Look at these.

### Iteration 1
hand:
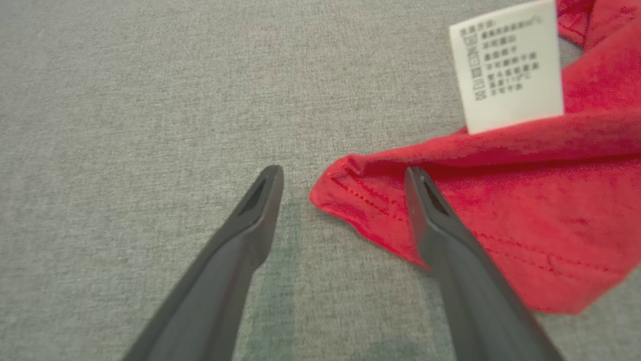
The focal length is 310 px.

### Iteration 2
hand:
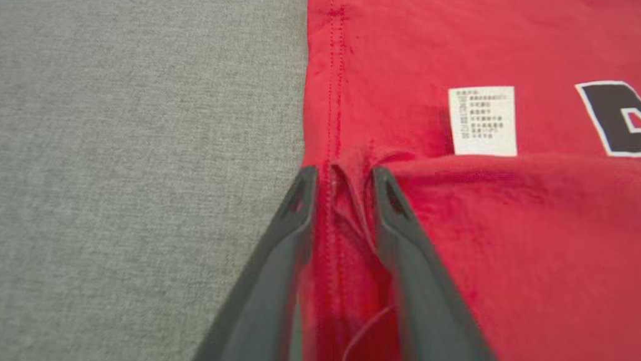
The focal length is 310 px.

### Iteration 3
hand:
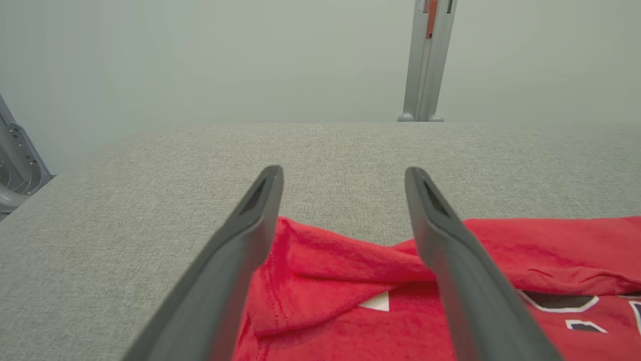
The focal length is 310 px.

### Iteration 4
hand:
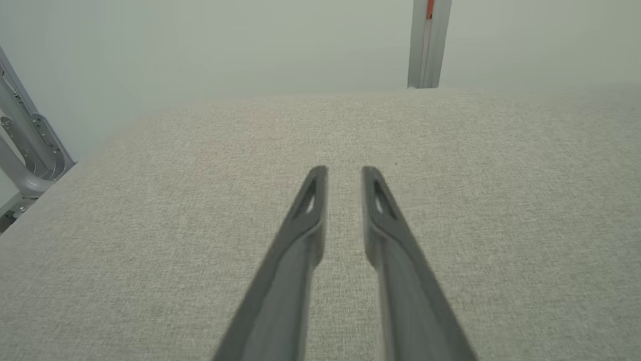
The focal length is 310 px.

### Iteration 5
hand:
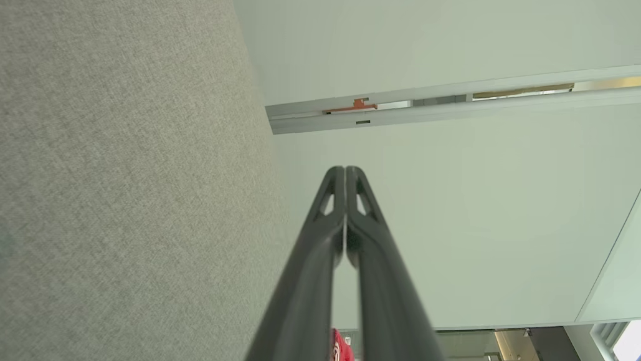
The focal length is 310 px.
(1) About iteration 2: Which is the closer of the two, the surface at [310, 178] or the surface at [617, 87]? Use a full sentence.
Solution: When the surface at [310, 178] and the surface at [617, 87] are compared by distance to the camera, the closer is the surface at [310, 178].
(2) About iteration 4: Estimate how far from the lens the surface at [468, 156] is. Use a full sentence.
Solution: Judging by eye, the surface at [468, 156] is 284 mm from the camera.
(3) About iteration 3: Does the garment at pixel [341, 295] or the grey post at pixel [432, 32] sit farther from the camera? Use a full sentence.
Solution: Seen from the camera, of the garment at pixel [341, 295] and the grey post at pixel [432, 32] the further one is the grey post.
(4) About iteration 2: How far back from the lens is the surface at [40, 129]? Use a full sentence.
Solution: The distance between the lens and the surface at [40, 129] is 135 mm.
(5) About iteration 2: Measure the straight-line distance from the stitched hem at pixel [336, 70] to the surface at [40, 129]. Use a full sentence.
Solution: Measured in 3D, the distance from the stitched hem at pixel [336, 70] to the surface at [40, 129] is 136 mm.
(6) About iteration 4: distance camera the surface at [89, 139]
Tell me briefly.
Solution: The depth at the surface at [89, 139] is 872 mm.
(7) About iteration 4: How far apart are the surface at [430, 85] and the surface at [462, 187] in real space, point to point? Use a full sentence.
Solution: Between the surface at [430, 85] and the surface at [462, 187], the distance is 564 mm.
